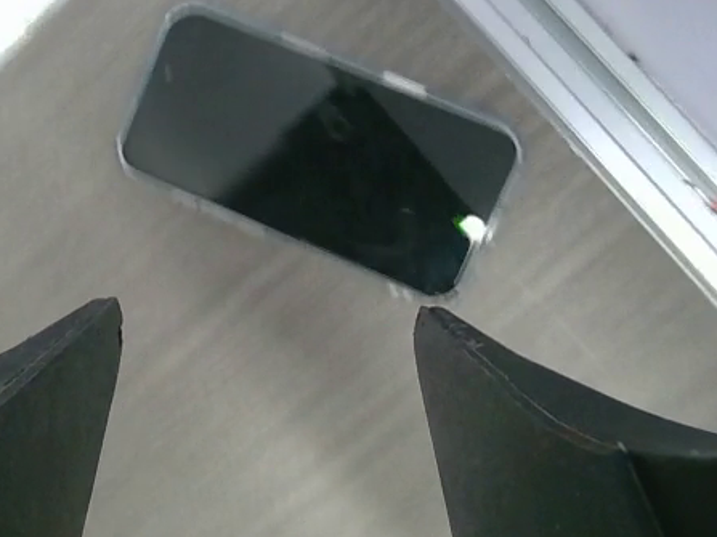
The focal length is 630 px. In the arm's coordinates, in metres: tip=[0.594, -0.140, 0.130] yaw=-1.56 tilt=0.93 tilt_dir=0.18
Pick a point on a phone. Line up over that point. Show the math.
Phone: pixel (340, 157)
Going straight down, the gripper lands at: (325, 301)
Error right in the image ≈ 0.008 m
Error up in the image ≈ 0.056 m
Image right, in the arm's axes = (cos(yaw), sin(yaw)) = (cos(-1.56), sin(-1.56)) = (0.011, -1.000)
Image up, in the arm's axes = (-sin(yaw), cos(yaw)) = (1.000, 0.011)
Move = error right × image right + error up × image up = 0.008 × (0.011, -1.000) + 0.056 × (1.000, 0.011) = (0.056, -0.007) m
New position = tip + move = (0.594, -0.140) + (0.056, -0.007) = (0.650, -0.147) m
Distance to move = √(0.056² + (-0.007)²) = 0.056 m
Lined up before moving (within 0.02 m)? 0.056 ≥ 0.02, so no
